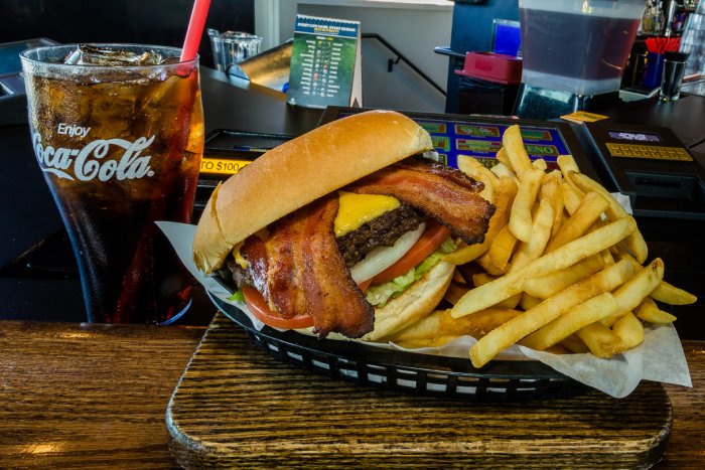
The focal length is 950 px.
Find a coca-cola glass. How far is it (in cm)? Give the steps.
Pixel: (119, 167)
Edge pixels: (101, 44), (143, 322)
Apparent size = √((143 - 101)² + (322 - 44)²) = 281 px
True size ≈ 14.0 cm
Distance = focal length × true size / apparent size = 950 × 14.0 / 281 = 47.3 cm
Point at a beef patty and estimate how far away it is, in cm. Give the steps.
Pixel: (357, 240)
Edge pixels: (224, 276), (425, 217)
Apparent size = √((425 - 224)² + (276 - 217)²) = 209 px
True size ≈ 10.5 cm
Distance = focal length × true size / apparent size = 950 × 10.5 / 209 = 47.7 cm
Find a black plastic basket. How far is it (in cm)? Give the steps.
Pixel: (407, 365)
Edge pixels: (214, 302), (585, 389)
Apparent size = √((585 - 214)² + (389 - 302)²) = 381 px
True size ≈ 18.1 cm
Distance = focal length × true size / apparent size = 950 × 18.1 / 381 = 45.1 cm
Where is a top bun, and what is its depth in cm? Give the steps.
Pixel: (302, 177)
Edge pixels: (193, 240), (409, 119)
Apparent size = √((409 - 193)² + (240 - 119)²) = 248 px
True size ≈ 12.4 cm
Distance = focal length × true size / apparent size = 950 × 12.4 / 248 = 47.5 cm
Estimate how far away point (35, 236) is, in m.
0.600
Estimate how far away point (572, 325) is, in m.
0.453
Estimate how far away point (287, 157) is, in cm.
47.3
